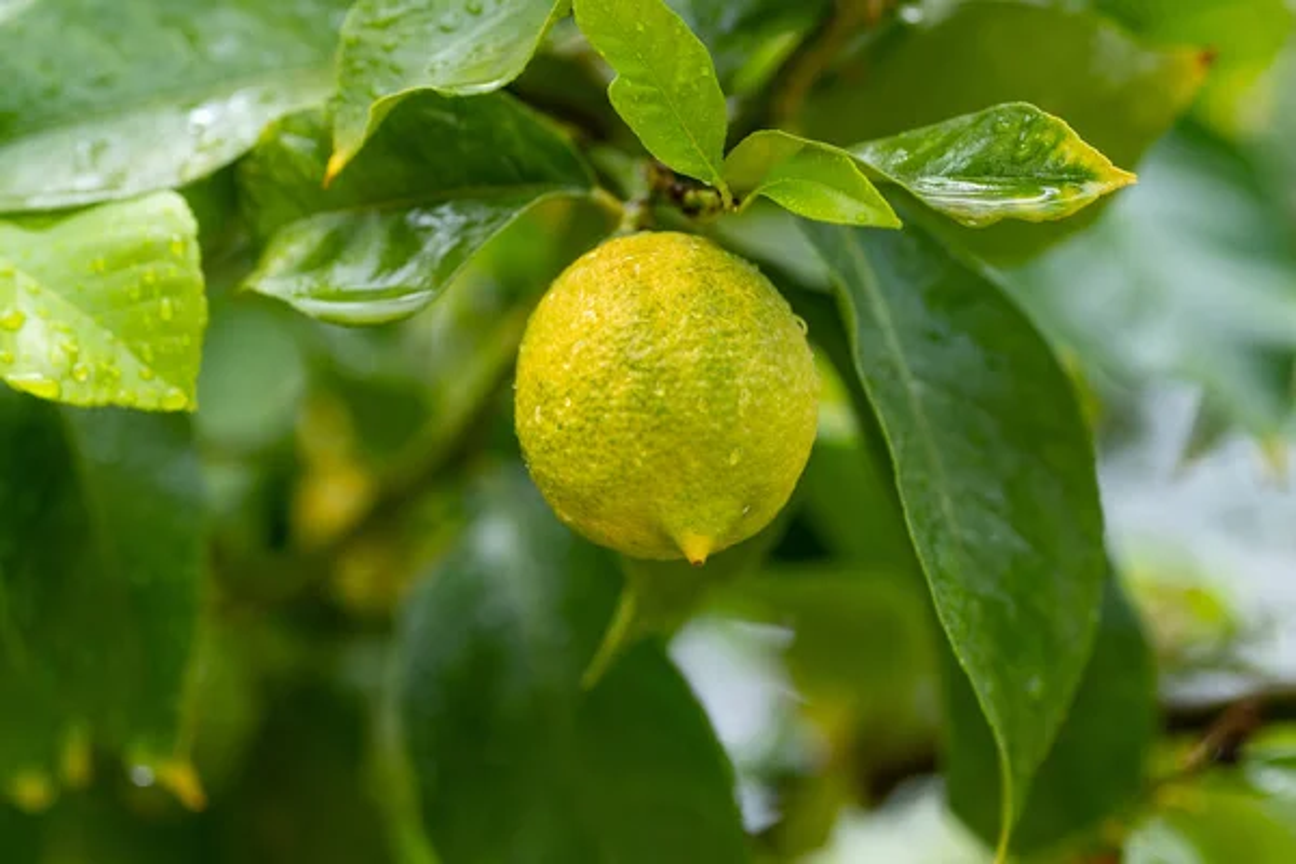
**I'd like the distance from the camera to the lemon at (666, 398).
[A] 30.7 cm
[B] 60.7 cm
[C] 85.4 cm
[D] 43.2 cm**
D

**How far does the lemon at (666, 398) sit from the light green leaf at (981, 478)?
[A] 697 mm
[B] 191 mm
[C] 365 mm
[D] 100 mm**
D

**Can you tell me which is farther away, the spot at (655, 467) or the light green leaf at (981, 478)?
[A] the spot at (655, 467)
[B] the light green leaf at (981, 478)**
B

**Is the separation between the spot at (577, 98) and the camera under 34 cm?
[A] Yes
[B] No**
B

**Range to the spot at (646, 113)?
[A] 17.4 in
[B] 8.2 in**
A

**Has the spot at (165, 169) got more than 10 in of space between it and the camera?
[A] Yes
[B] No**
A

